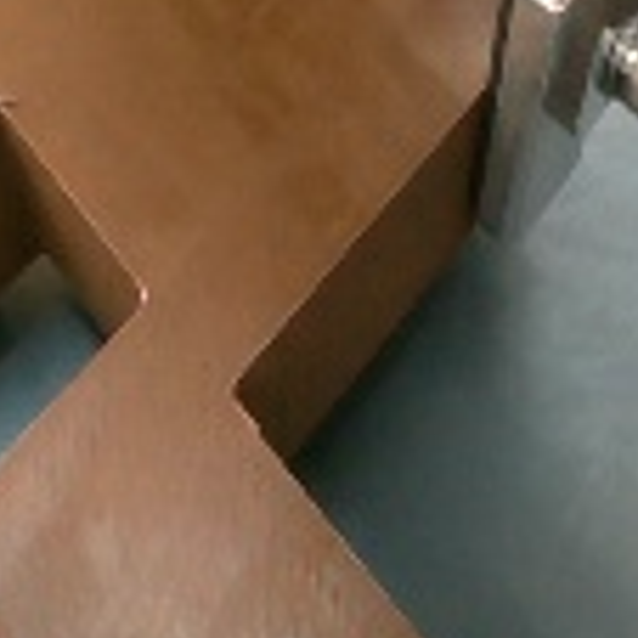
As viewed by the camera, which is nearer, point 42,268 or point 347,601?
point 347,601

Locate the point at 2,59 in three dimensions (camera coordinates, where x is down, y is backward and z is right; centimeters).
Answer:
(-2.8, -12.5, -4.6)

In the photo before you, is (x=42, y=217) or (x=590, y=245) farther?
(x=590, y=245)

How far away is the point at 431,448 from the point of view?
14.1 centimetres

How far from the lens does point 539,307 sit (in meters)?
0.150

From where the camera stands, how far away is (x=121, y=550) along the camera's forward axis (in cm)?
9.7

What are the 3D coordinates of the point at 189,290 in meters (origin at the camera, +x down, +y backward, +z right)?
(-0.003, -0.109, -0.016)

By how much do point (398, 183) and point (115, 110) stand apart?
0.129ft

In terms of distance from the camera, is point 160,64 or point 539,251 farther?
point 539,251

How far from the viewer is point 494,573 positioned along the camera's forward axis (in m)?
0.134

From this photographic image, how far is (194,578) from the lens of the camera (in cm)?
9.6

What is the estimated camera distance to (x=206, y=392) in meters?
0.105

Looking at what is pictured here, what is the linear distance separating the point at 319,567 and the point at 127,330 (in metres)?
0.032

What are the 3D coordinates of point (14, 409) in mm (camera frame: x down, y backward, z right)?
(11, -144, -49)

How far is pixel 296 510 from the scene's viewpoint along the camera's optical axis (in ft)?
0.323

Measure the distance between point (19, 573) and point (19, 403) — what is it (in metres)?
0.051

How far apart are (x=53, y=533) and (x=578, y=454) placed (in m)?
0.082

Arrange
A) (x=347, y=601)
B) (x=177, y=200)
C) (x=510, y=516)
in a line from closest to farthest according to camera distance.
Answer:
(x=347, y=601) → (x=177, y=200) → (x=510, y=516)

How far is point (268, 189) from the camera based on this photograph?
11.5 centimetres

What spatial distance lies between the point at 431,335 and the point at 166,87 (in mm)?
55

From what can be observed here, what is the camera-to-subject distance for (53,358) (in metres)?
0.147

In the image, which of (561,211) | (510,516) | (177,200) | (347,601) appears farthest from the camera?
(561,211)
